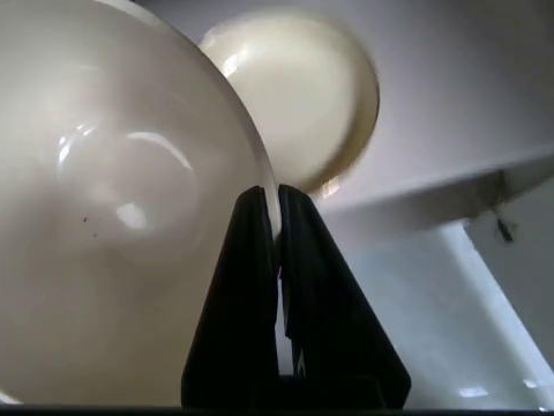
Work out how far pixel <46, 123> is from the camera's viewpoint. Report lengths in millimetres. 159 mm
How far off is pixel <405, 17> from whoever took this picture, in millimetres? 266 mm
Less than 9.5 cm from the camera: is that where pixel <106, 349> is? no
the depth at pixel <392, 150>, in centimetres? 25.8 cm
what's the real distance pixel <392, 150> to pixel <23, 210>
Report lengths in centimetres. 21.8 cm
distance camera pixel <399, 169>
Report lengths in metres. 0.254 m
